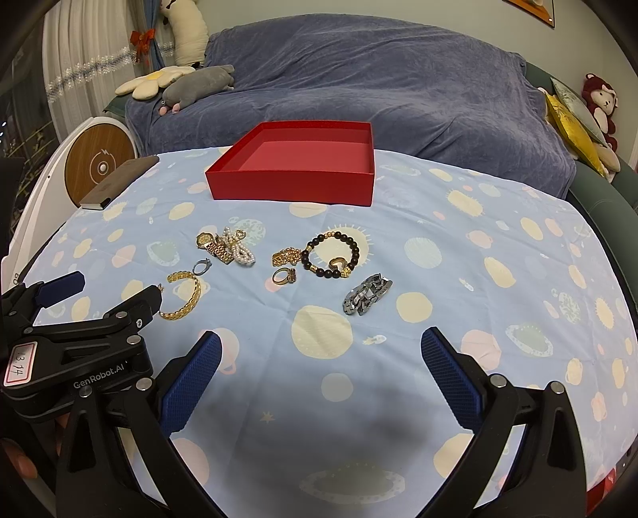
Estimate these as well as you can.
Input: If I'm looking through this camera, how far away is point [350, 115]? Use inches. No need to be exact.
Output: Around 30 in.
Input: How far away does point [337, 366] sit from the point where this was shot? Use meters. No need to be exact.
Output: It's about 0.18 m away.
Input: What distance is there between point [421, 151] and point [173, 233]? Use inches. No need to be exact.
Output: They're about 32 in apart.
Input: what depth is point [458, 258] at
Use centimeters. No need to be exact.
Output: Approximately 26 cm.
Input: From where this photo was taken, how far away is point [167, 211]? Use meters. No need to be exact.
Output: Point [167, 211] sits about 0.34 m away.
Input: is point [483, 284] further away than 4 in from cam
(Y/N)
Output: Y
